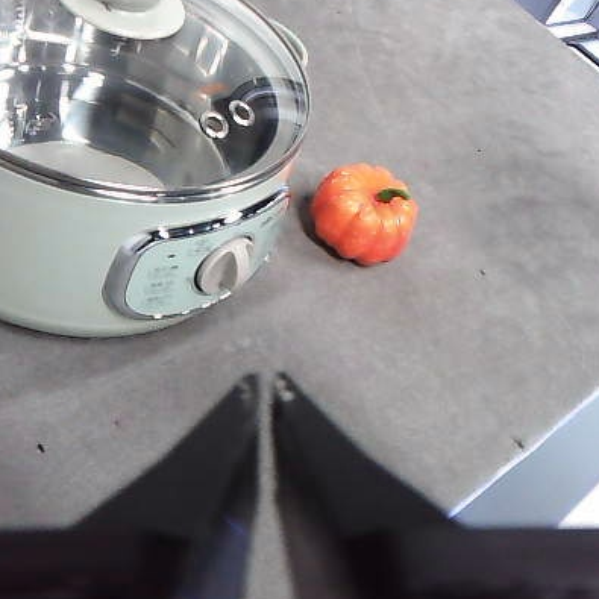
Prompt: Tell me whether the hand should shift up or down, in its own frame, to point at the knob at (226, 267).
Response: down

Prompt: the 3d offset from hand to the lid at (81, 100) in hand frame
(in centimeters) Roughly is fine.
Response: left 13 cm, then up 0 cm, then forward 38 cm

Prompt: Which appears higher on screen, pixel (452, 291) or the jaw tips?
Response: pixel (452, 291)

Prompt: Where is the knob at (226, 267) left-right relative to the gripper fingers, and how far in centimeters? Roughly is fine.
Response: left 2 cm

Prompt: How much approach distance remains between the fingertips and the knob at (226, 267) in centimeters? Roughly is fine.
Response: 24 cm

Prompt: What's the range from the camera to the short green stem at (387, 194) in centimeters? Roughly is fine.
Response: 52 cm

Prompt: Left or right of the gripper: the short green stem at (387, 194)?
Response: right

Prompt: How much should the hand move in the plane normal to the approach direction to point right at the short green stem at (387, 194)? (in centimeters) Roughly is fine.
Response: right 9 cm, then down 7 cm

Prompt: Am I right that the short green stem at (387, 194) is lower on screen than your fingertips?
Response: no

